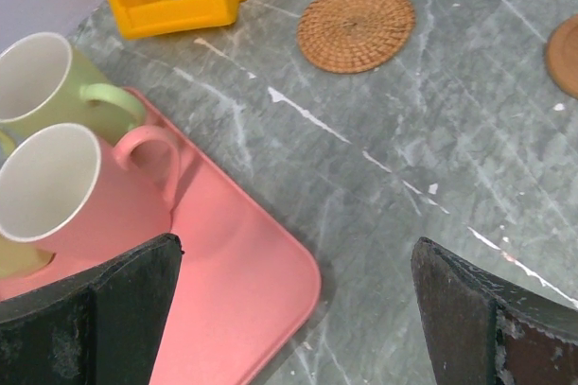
Is the left half of the image free of the green cup located at [43, 83]?
no

Suppose the picture is rotated 360 degrees. Which side of the gripper would the green cup located at [43, 83] then be on, right or left?
left

